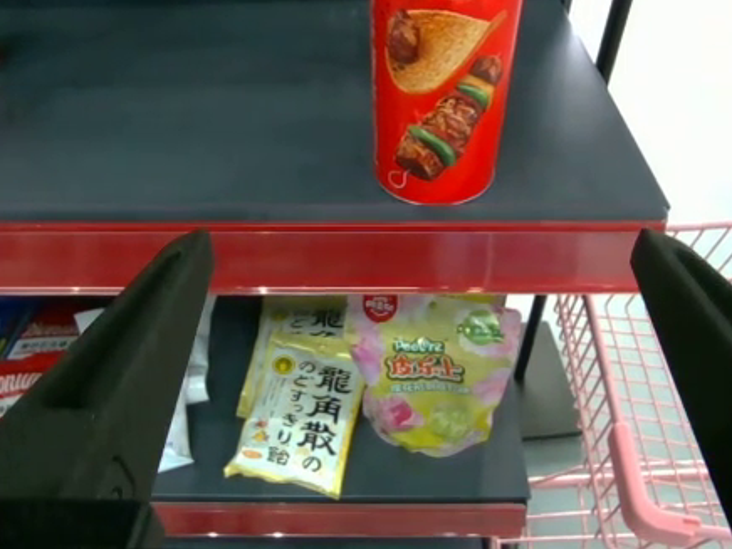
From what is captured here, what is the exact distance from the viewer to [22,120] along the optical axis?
0.366m

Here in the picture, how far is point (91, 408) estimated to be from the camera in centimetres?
7.8

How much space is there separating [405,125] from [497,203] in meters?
0.069

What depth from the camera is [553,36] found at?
0.421m

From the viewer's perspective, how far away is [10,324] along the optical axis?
74.7 centimetres

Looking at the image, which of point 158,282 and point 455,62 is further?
point 455,62

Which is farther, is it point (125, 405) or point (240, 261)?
point (240, 261)

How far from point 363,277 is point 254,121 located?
0.443 ft

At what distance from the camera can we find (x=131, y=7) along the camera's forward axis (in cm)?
49.7

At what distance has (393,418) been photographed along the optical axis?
598 millimetres

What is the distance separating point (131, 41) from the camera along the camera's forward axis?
450 mm

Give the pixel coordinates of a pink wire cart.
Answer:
(632, 479)

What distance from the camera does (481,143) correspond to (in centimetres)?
26.1

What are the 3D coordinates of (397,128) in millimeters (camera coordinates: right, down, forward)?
(14, -68, 257)

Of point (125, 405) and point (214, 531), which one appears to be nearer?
point (125, 405)

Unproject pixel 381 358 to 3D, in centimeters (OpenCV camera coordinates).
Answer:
(1.6, 8.5, 55.9)

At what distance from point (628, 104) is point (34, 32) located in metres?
2.072

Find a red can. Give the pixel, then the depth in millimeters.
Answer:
[442, 74], 232 millimeters

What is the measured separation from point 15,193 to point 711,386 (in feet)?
1.113
